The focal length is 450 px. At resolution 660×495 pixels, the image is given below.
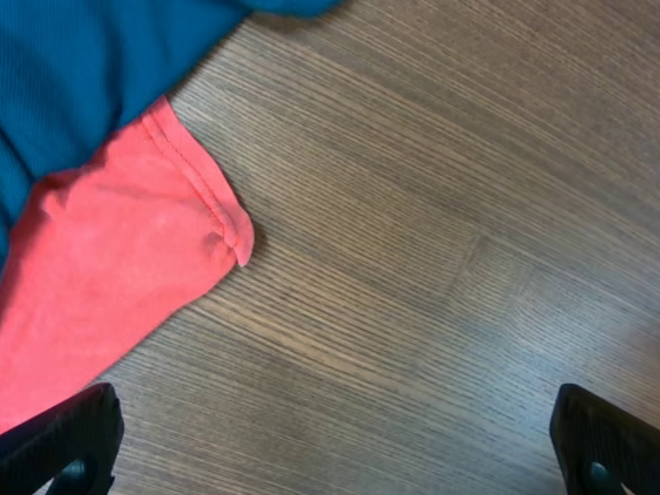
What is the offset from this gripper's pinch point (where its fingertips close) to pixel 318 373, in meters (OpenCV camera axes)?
(-0.007, 0.028, 0.125)

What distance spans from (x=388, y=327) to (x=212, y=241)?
97 mm

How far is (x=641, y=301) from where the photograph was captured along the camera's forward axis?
253 millimetres

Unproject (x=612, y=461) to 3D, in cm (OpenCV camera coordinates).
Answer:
(4.8, 3.6, 7.4)

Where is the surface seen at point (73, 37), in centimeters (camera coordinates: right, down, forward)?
(-10.1, -8.2, 17.7)

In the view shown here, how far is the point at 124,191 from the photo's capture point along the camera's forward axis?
0.628 ft

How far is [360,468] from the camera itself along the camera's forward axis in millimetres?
226

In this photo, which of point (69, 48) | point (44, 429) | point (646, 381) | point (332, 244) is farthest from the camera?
point (646, 381)

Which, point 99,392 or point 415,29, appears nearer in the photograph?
point 99,392

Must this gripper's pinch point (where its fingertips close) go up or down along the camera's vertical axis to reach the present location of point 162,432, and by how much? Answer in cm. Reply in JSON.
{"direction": "down", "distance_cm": 5.2}

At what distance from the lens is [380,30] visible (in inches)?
8.68

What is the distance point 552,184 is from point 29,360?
10.54 inches

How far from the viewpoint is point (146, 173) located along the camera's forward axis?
19.7 cm

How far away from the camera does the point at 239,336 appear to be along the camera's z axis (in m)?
0.21

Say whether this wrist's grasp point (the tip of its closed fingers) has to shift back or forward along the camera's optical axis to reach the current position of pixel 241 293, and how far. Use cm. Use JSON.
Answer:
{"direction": "forward", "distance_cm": 11.7}

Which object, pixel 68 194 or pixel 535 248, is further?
pixel 535 248

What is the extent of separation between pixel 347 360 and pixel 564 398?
0.14 meters

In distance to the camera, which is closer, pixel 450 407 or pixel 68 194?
pixel 68 194

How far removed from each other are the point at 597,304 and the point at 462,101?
13.8 centimetres

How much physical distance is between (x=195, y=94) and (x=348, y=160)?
0.08m

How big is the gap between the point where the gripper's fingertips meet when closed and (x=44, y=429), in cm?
5.3

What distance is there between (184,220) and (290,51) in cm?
9.6

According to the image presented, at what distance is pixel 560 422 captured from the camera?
91 millimetres

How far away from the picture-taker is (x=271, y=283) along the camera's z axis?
0.21m

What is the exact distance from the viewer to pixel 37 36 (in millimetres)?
172

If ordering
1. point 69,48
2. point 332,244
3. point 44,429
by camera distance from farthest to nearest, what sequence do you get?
point 332,244 → point 69,48 → point 44,429

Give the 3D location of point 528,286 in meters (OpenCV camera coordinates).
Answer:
(0.108, 0.021, 0.240)
